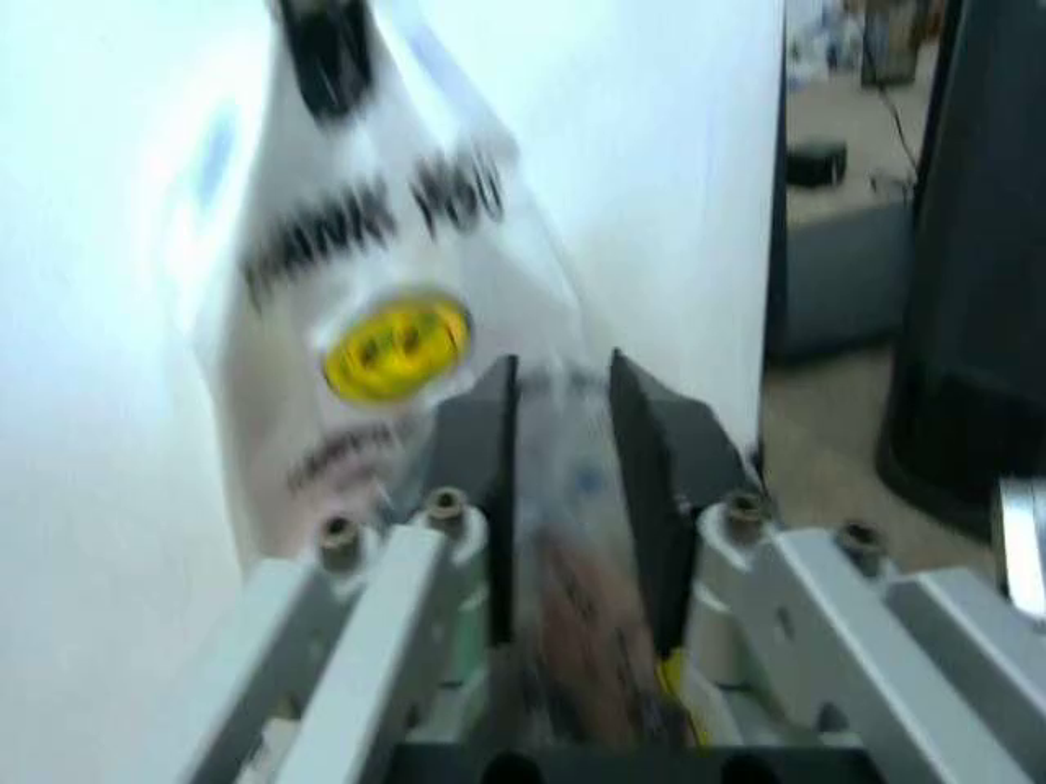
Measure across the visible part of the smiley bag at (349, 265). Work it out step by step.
True size ≈ 26.3 cm
Edges: (206, 293), (543, 228)
Size in pixels = sqrt((543 - 206)^2 + (293 - 228)^2) = 343 px
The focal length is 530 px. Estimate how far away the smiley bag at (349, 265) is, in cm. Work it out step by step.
Distance from the camera = focal length * true size / size in pixels = 530 * 26.3 / 343 = 40.6 cm
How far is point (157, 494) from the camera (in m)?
0.40
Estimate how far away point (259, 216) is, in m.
0.35
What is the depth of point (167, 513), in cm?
41.0
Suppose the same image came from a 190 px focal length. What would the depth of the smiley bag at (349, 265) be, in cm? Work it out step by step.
Distance from the camera = focal length * true size / size in pixels = 190 * 26.3 / 343 = 14.6 cm
